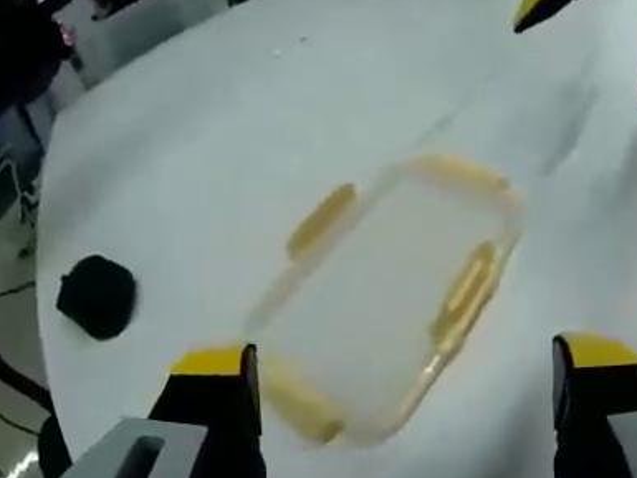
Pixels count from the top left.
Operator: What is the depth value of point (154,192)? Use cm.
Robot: That's 34.0 cm.
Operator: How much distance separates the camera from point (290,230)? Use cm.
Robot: 25.4 cm from the camera.
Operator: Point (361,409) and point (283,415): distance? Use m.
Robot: It comes to 0.043 m.
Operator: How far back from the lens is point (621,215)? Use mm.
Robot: 172 mm, roughly.
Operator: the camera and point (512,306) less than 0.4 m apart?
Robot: Yes
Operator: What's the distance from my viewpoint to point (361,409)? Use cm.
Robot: Roughly 16.6 cm from the viewpoint.
